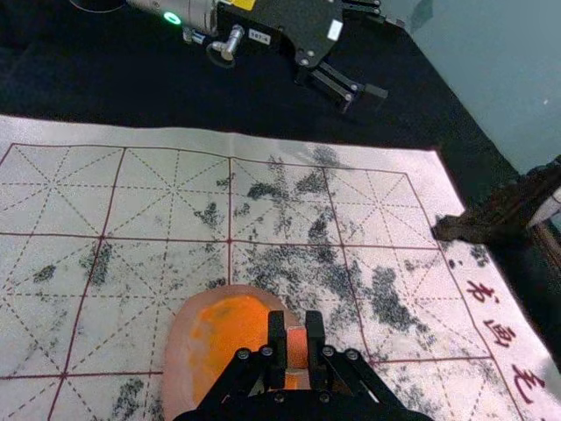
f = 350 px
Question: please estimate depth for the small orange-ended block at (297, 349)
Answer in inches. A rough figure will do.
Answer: Approximately 6 in

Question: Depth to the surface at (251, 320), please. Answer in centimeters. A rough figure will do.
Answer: Approximately 23 cm

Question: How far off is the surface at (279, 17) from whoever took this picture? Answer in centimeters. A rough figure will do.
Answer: Approximately 26 cm

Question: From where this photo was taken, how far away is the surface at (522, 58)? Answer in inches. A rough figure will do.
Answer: Approximately 17 in

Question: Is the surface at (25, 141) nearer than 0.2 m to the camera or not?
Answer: No

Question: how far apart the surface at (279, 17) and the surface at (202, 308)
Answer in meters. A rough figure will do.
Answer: Approximately 0.22 m

